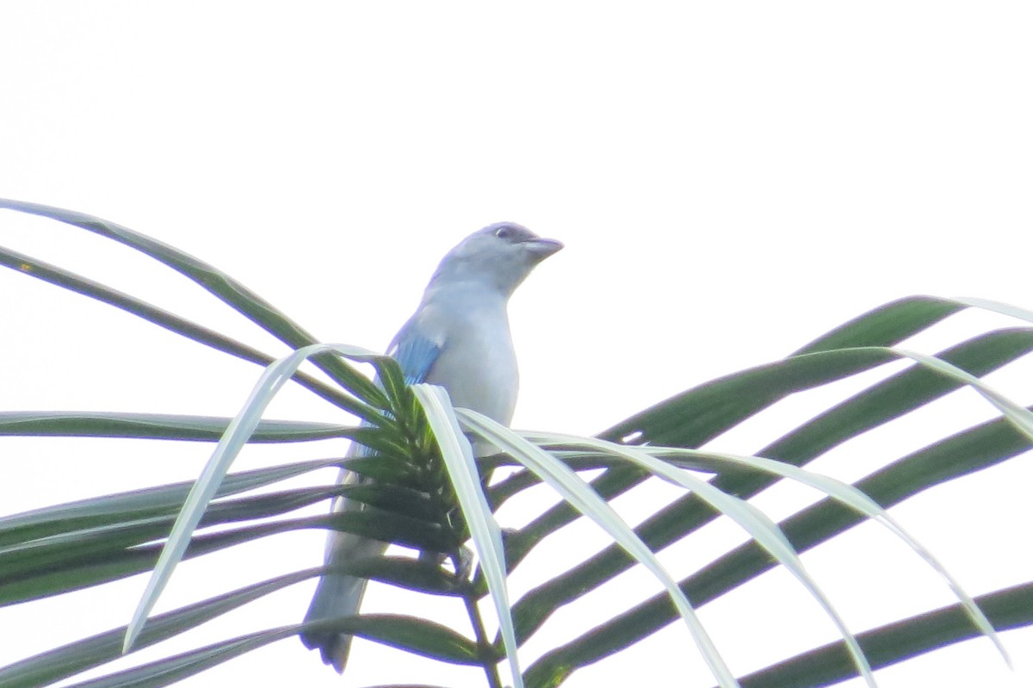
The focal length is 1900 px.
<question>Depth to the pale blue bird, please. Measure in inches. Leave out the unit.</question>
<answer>24</answer>
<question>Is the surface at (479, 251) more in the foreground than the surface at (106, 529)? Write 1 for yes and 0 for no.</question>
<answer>0</answer>
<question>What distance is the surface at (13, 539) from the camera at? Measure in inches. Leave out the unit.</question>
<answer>14</answer>
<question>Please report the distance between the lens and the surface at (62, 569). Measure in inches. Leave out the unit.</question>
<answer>14</answer>
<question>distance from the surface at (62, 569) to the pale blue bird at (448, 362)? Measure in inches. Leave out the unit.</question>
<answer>10</answer>
